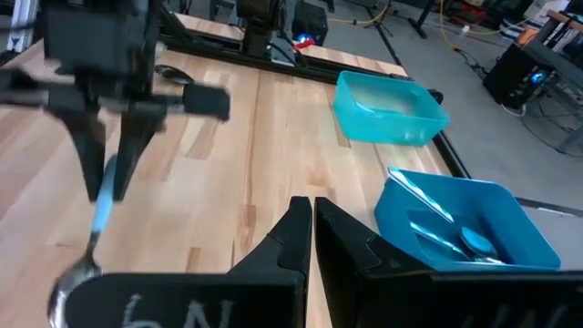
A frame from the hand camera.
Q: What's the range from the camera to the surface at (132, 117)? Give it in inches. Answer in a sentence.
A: The depth of the surface at (132, 117) is 9.1 inches.
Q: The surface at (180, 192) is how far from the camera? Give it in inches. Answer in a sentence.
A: The surface at (180, 192) appears at a camera distance of 13.8 inches.
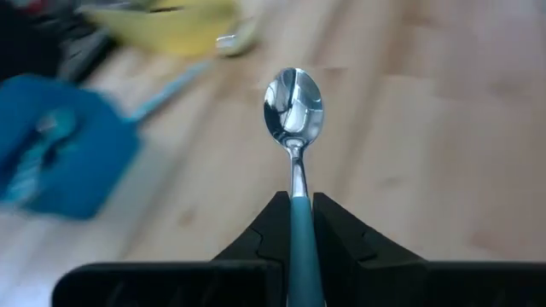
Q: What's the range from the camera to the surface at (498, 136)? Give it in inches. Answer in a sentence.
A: The depth of the surface at (498, 136) is 8.5 inches.
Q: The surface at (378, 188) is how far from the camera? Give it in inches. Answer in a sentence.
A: The surface at (378, 188) appears at a camera distance of 8.7 inches.
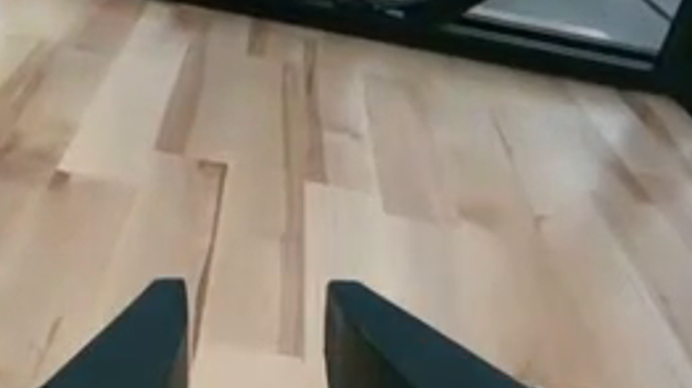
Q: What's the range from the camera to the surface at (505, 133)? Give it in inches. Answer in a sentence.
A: The depth of the surface at (505, 133) is 24.4 inches.
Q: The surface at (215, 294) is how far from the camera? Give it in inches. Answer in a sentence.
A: The surface at (215, 294) appears at a camera distance of 14.6 inches.
